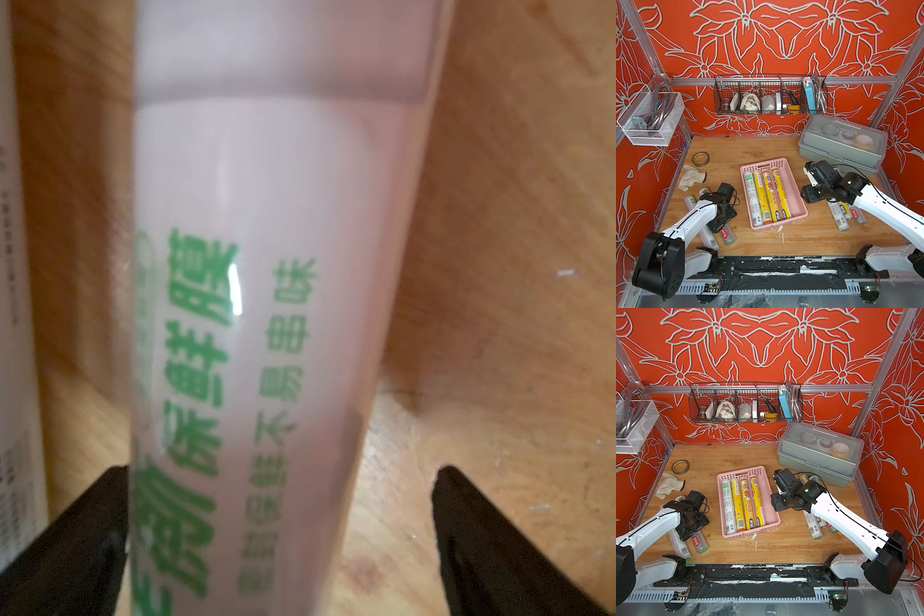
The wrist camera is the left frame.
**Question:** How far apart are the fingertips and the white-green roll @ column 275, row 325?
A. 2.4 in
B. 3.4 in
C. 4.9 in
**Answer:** A.

